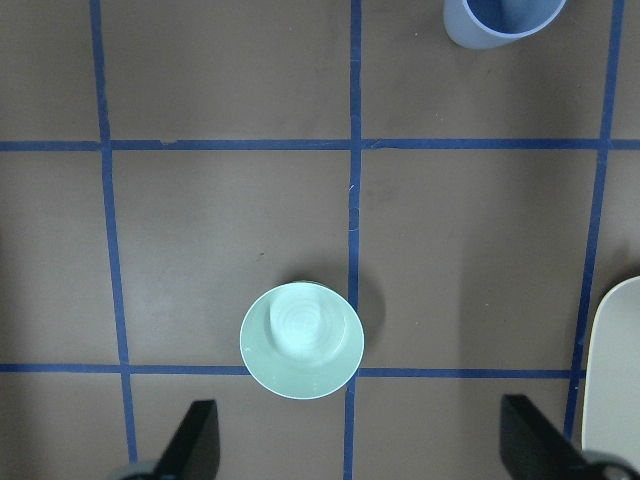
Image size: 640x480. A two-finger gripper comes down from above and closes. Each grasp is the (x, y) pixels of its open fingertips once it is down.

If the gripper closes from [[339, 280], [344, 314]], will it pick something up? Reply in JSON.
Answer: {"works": false, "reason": "slips"}

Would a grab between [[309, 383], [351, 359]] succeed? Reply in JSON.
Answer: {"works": false, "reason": "too_narrow"}

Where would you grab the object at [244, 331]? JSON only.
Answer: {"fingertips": [[338, 338], [371, 343]]}

